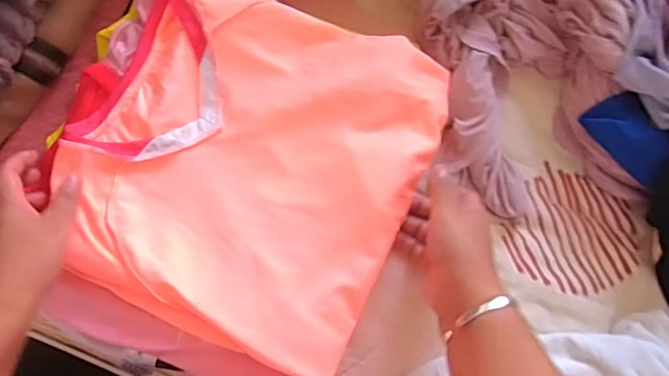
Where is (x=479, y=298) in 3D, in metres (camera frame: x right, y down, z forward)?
(0.103, 0.082, 0.400)

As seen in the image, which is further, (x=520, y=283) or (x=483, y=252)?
(x=520, y=283)

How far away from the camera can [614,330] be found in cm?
54.6

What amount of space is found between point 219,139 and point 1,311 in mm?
241

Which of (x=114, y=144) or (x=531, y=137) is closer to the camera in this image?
(x=114, y=144)

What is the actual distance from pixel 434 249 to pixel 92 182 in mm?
311

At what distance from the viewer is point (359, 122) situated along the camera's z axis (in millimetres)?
484

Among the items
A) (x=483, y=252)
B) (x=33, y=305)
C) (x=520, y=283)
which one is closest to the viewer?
(x=33, y=305)

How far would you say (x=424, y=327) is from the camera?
1.619 feet

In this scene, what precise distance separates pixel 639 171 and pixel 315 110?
0.32 meters

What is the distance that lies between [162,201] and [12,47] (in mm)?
199

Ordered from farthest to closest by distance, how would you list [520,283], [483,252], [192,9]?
[520,283], [192,9], [483,252]

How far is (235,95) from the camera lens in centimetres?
48.8

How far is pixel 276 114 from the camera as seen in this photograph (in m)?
0.49

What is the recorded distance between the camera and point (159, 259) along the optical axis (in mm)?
432

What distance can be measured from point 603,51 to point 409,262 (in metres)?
0.28

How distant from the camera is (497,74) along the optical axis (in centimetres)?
55.9

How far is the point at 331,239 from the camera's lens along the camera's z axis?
0.47 m

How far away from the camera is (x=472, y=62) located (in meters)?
0.54

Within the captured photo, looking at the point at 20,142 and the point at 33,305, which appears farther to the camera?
the point at 20,142

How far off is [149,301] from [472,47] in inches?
15.93

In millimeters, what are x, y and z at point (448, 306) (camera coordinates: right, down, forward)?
(85, 92, 414)

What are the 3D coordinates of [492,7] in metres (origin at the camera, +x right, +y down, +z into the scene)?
(0.158, -0.187, 0.551)
